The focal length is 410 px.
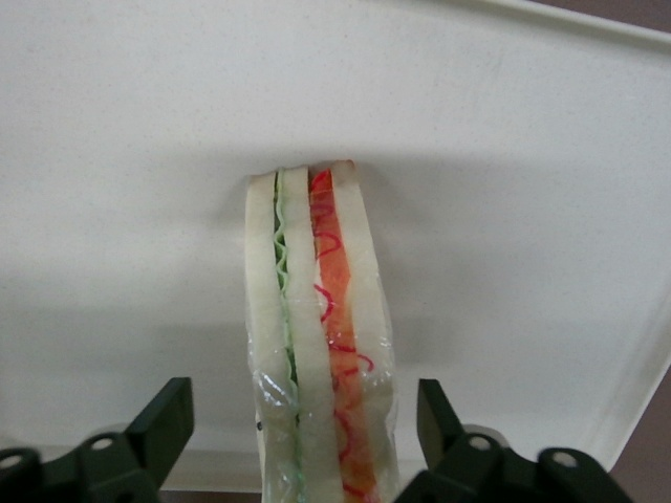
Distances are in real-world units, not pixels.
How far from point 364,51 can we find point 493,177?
81 millimetres

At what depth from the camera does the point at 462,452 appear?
103 mm

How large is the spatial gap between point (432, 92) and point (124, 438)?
166mm

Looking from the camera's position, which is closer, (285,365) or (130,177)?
(285,365)

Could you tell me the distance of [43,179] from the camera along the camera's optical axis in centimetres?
17.0

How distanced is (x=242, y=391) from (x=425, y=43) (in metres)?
0.191

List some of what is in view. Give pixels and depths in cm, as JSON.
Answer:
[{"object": "sandwich", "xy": [315, 347], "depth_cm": 13.2}, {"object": "cream tray", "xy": [126, 157], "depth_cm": 17.0}]

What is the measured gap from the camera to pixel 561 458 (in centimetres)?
9.7

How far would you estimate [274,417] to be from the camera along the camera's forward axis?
0.429 ft

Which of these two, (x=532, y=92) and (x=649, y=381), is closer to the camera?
(x=532, y=92)

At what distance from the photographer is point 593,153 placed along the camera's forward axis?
0.619ft

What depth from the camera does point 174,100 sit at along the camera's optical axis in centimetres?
16.3

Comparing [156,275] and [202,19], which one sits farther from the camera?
[156,275]

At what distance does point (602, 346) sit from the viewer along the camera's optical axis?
0.233m

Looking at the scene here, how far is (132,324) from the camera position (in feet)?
0.654

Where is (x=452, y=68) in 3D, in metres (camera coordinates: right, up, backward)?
(0.047, 0.078, -0.168)

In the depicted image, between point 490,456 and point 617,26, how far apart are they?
17.4 cm

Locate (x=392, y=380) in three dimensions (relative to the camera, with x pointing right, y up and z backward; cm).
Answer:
(1.8, -4.1, -13.4)
